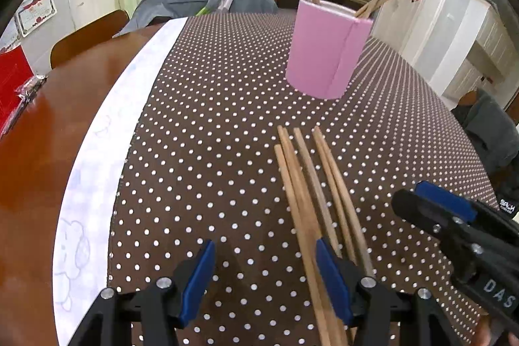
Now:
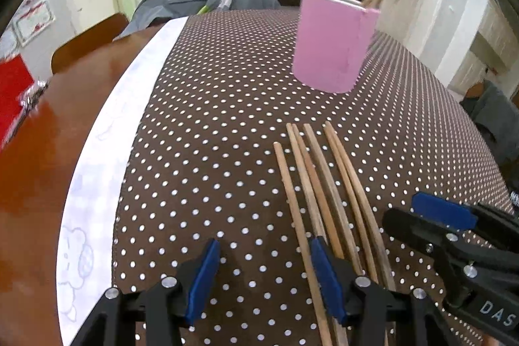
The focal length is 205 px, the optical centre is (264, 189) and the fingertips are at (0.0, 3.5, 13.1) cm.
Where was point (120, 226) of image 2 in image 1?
[117, 219]
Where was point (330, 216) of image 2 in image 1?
[315, 214]
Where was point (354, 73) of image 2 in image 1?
[344, 80]
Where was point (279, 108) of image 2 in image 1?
[271, 112]
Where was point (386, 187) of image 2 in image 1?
[370, 189]
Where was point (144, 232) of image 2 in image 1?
[139, 225]
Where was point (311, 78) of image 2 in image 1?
[303, 84]
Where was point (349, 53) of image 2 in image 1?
[339, 61]
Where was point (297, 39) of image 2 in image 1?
[292, 45]
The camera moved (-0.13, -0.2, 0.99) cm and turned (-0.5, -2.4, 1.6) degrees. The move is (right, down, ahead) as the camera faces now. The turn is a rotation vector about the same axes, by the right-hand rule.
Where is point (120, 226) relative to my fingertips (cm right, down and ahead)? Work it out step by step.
Match in image 1: (117, 219)
Lens distortion: too large to triangulate
Estimated depth ≈ 12.0 cm
Right of the camera ≈ -10.5 cm
Down from the camera ≈ 2.7 cm
From the fingertips = (right, down, depth) - fingertips = (-10.5, 2.7, 12.0) - (0.0, 3.5, 13.1) = (-10.5, -0.8, -1.1) cm
Between the fingers? no
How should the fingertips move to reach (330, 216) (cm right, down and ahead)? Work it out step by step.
Match in image 1: (315, 214)
Lens distortion: small
Corrected for the turn = (315, 214) rotated by (0.5, 2.4, -1.6) degrees = (325, 211)
Disparity in x = 325 - 330 = -5 px, too small to triangulate
Estimated depth ≈ 12.8 cm
Right of the camera ≈ 4.3 cm
Down from the camera ≈ 1.8 cm
From the fingertips = (right, down, depth) - fingertips = (4.3, 1.8, 12.8) - (0.0, 3.5, 13.1) = (4.3, -1.7, -0.3) cm
Between the fingers? maybe
